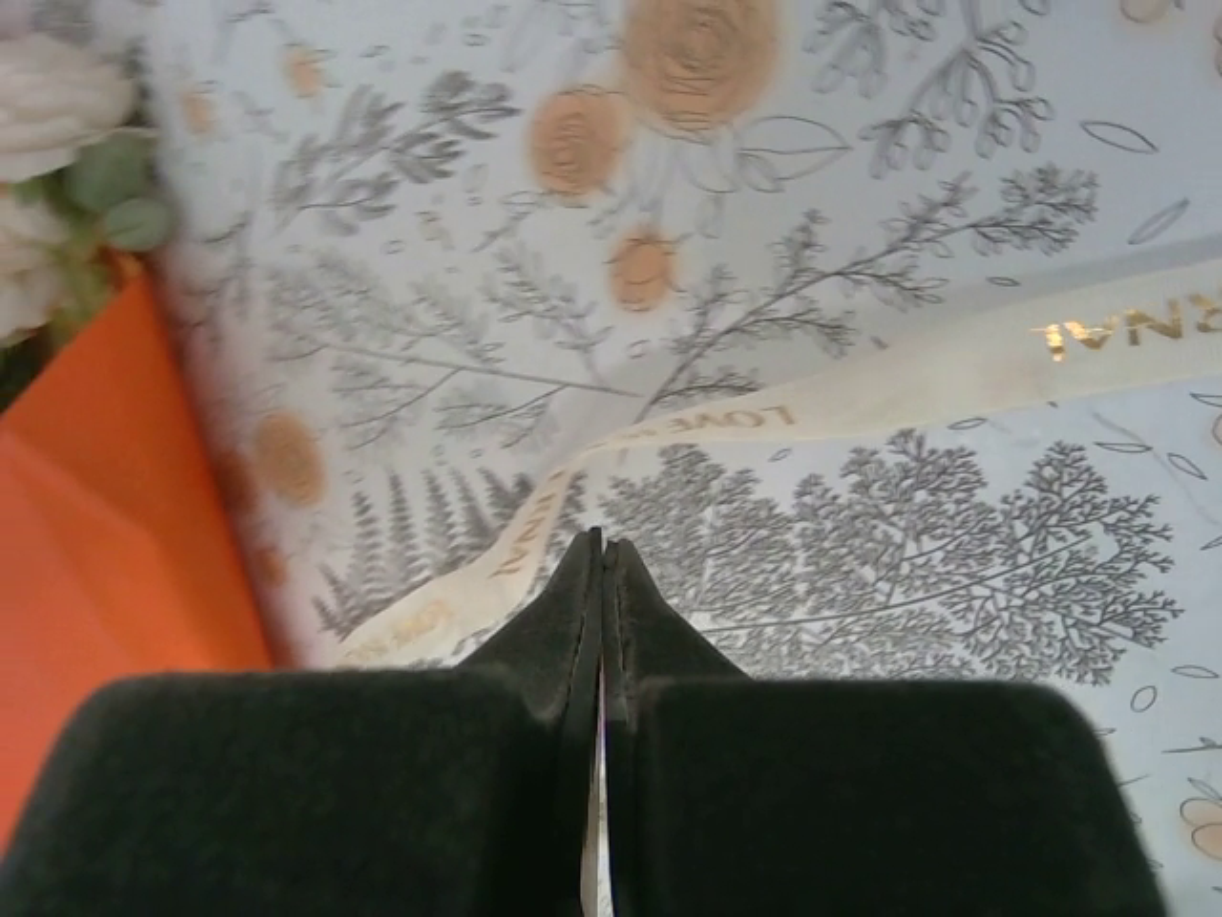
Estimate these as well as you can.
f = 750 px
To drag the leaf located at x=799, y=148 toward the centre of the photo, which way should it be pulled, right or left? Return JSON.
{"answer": "left"}
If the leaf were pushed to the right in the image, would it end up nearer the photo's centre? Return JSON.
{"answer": "no"}
